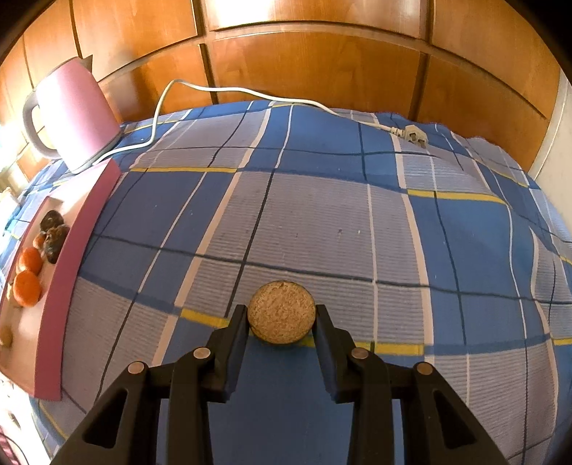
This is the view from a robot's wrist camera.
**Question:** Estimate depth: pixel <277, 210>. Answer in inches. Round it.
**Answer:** 7 in

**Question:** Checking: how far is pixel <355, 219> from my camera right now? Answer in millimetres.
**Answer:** 177 mm

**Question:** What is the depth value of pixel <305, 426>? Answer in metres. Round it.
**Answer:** 0.08 m

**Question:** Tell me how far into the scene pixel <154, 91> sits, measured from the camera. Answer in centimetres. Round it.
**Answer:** 35 cm

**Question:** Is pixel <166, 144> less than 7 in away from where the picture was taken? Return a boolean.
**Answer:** False

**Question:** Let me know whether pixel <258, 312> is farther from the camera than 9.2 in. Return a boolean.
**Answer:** False

